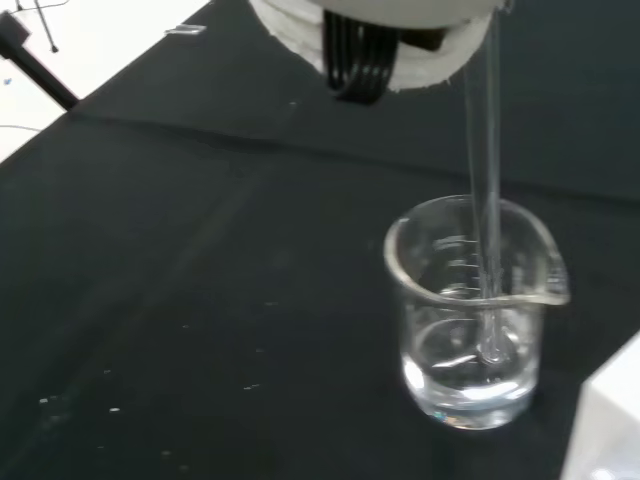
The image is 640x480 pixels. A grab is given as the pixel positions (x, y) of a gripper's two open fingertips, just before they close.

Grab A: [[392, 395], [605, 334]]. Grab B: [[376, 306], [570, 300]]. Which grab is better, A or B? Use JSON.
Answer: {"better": "B", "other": "slips"}

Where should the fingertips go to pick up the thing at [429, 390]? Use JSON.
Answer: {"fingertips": [[371, 288], [578, 295]]}

